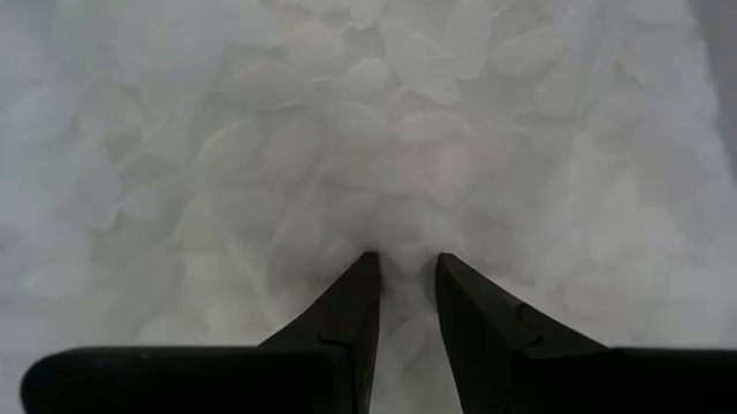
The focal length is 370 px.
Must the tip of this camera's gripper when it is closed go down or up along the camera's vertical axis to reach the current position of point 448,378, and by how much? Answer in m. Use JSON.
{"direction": "down", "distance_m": 0.033}

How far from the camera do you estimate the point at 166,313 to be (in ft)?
0.33

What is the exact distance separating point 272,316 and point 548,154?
0.297 ft

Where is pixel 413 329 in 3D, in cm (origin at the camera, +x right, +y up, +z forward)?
(1.3, -3.5, 10.8)

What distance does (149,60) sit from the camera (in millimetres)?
89

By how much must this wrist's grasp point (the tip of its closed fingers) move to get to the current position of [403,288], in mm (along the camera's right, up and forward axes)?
(-1, -4, -3)

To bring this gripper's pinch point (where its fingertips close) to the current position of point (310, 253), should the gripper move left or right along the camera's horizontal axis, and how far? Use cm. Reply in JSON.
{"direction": "left", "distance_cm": 2.7}

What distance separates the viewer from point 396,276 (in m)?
0.11

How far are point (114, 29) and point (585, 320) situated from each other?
5.95 inches

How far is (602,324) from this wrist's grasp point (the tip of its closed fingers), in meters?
0.07

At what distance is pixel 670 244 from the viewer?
0.372ft

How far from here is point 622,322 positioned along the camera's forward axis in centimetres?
11.5

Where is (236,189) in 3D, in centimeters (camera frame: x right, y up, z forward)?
(-3.5, 0.5, 9.7)

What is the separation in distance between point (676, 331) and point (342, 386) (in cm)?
12.1

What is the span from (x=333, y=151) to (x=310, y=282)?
3.7 centimetres

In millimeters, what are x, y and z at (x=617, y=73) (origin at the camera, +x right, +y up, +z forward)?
(69, 38, 103)

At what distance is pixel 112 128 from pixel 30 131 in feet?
0.06

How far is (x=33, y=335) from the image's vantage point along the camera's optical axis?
9.6 centimetres

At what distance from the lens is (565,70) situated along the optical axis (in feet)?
0.34

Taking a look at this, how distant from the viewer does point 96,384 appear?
0.04 meters

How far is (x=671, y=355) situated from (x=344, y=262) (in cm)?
7.8

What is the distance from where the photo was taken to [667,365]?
34 millimetres
